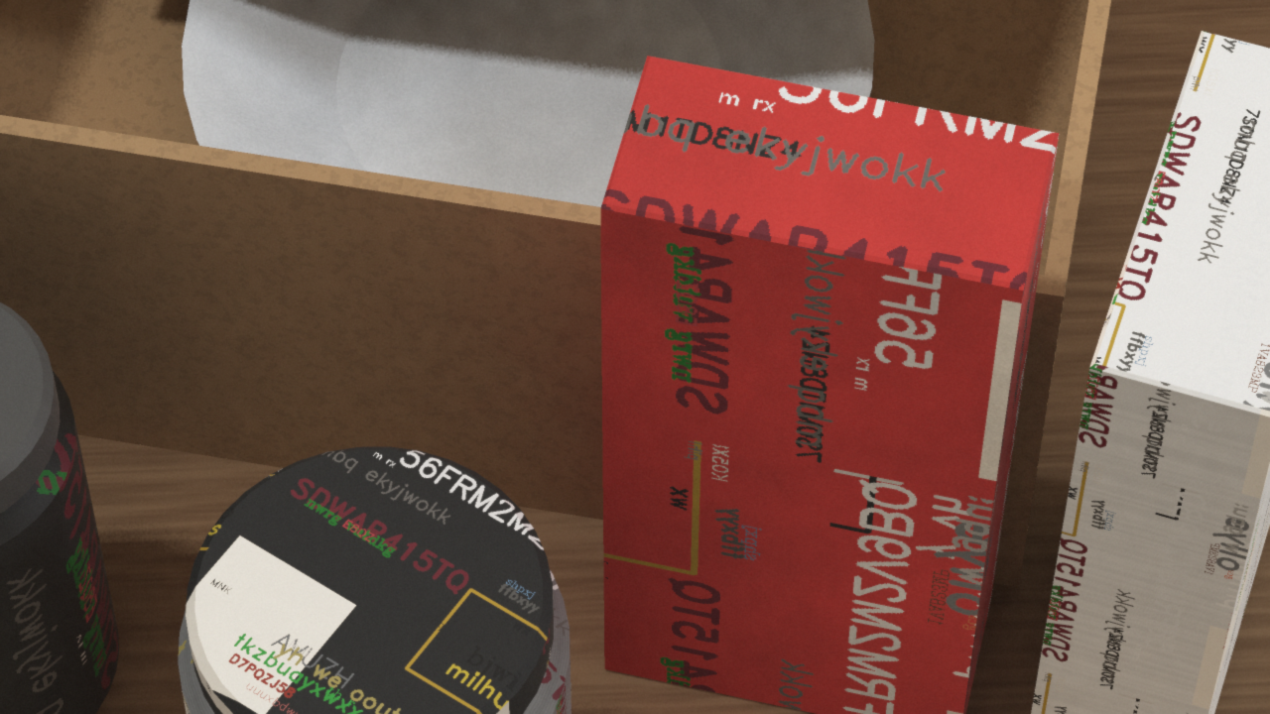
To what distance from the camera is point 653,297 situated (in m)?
0.81

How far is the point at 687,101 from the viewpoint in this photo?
804 mm

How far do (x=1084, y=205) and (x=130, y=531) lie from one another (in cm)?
25.7

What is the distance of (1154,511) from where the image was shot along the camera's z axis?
0.81 m

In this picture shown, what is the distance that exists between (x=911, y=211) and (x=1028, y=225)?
23 millimetres

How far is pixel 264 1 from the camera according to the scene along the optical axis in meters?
1.03

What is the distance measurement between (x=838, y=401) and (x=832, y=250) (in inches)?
2.02

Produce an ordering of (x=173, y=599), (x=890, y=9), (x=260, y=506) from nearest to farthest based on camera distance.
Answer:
(x=260, y=506)
(x=173, y=599)
(x=890, y=9)

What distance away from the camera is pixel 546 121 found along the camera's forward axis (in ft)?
3.36

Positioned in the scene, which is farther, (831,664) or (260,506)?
(831,664)

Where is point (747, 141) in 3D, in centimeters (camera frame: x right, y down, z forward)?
(2.3, -4.3, 79.8)

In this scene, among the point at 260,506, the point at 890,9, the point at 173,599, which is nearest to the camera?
the point at 260,506

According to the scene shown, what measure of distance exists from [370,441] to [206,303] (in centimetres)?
6.0

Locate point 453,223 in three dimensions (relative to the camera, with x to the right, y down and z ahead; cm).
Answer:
(-4.0, -2.9, 87.5)

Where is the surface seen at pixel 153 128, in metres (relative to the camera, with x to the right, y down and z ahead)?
(-0.125, -0.059, 1.028)

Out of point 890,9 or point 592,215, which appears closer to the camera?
point 592,215

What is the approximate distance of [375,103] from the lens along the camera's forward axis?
1.03 meters

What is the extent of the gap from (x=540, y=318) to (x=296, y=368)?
0.227 ft

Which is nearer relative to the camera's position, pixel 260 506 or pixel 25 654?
pixel 260 506

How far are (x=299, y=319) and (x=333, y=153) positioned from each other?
10.7cm

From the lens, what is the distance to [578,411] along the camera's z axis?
0.93 m

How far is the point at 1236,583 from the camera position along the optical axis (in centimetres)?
82.2

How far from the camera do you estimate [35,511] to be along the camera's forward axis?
0.85m
